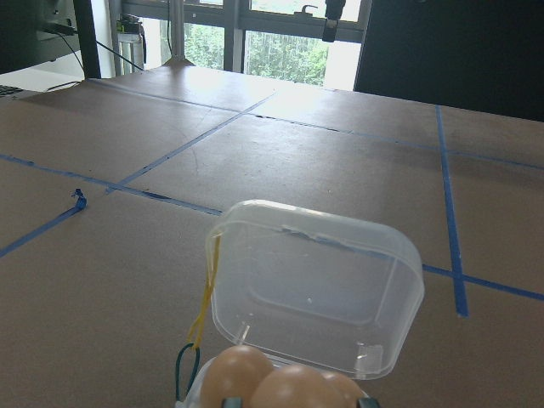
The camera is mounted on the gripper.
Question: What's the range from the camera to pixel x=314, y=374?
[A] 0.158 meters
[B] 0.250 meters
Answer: A

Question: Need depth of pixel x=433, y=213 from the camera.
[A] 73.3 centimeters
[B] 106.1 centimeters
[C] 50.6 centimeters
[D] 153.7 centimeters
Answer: C

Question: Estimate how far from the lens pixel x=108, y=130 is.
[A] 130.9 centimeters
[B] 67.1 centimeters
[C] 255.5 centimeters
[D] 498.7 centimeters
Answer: B

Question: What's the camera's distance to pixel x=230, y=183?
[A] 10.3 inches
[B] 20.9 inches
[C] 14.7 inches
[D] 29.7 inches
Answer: B

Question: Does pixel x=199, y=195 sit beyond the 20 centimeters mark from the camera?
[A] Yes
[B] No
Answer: A

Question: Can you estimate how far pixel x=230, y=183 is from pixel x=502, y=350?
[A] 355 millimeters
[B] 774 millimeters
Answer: A

